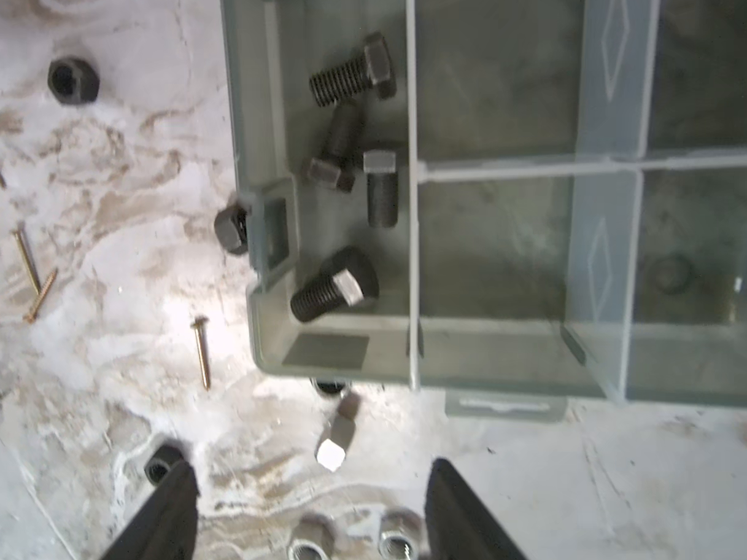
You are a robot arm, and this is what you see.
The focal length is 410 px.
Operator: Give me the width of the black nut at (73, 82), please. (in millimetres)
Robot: Roughly 25 mm.
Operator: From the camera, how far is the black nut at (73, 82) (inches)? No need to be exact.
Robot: Roughly 8 in.
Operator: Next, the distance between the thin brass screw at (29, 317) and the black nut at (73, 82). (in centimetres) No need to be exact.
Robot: Roughly 14 cm.
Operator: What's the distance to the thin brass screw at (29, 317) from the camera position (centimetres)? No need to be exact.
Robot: Roughly 26 cm.
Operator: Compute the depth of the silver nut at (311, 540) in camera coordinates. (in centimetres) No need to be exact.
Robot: Roughly 23 cm.
